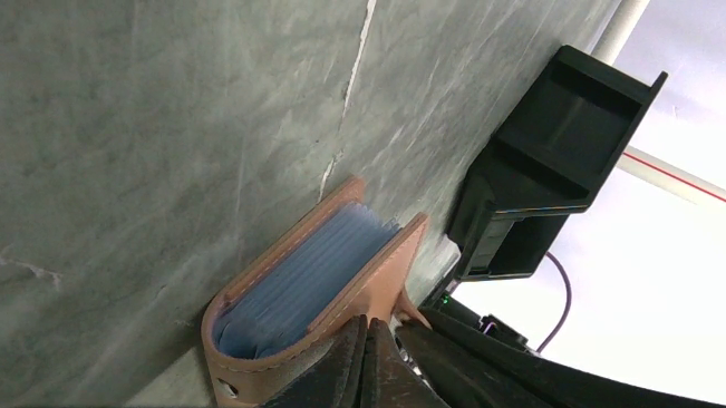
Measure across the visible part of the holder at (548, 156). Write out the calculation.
Actual size ≈ 19.2 cm
Edges: (465, 280), (612, 67)
Size in pixels = √((612 - 465)² + (280 - 67)²) = 259 px
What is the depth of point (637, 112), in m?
0.34
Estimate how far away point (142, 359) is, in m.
0.10
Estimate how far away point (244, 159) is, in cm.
9.5
